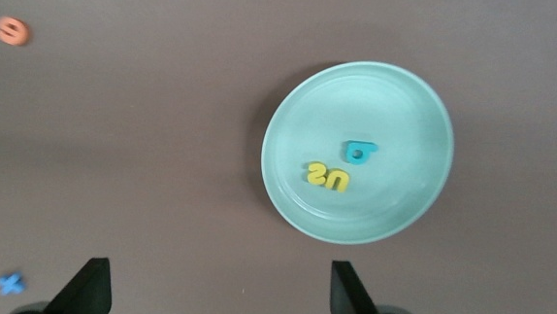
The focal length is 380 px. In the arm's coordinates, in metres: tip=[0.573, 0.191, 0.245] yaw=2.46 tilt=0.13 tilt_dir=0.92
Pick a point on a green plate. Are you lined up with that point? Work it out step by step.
Green plate: pixel (392, 105)
Spot straight below the gripper: (235, 131)
Gap right in the image ≈ 0.164 m
Gap up in the image ≈ 0.028 m
Image right, in the arm's axes = (cos(yaw), sin(yaw)) = (cos(2.46), sin(2.46)) = (-0.777, 0.630)
Image up, in the arm's axes = (-sin(yaw), cos(yaw)) = (-0.630, -0.777)
Move = gap right × image right + gap up × image up = 0.164 × (-0.777, 0.630) + 0.028 × (-0.630, -0.777) = (-0.145, 0.082) m
Target = tip + move = (0.573, 0.191) + (-0.145, 0.082) = (0.428, 0.273) m
Distance to move = √((-0.145)² + 0.082²) = 0.167 m
Lined up (within 0.02 m)? 0.167 ≥ 0.02, so no
